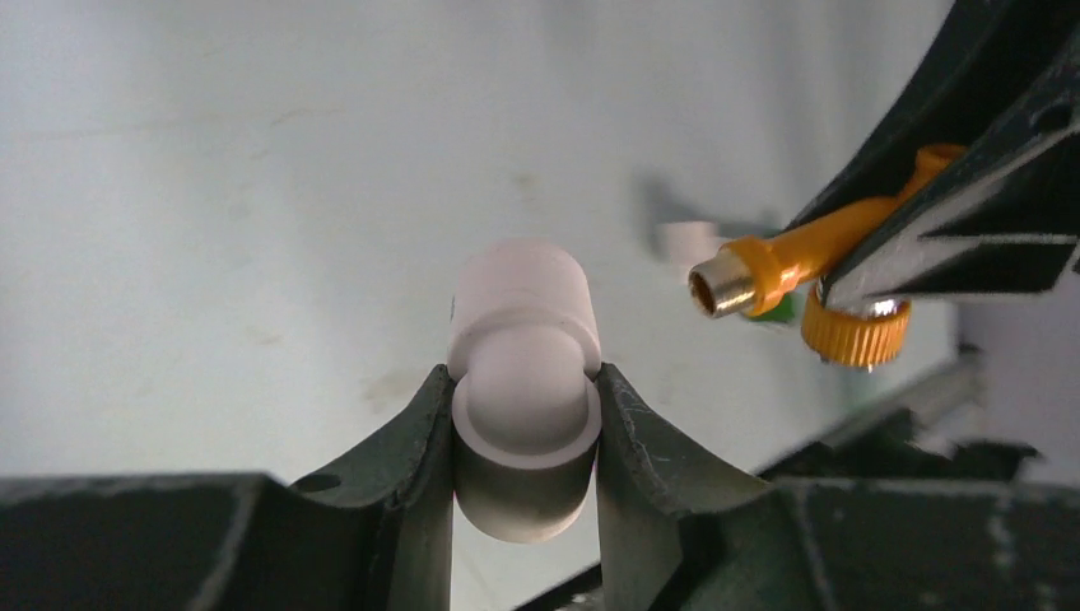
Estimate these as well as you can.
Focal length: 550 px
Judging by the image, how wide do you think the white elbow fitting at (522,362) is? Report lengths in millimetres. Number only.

30

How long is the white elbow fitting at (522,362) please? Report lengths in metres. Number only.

0.072

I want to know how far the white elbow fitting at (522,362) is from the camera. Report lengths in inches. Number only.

4.5

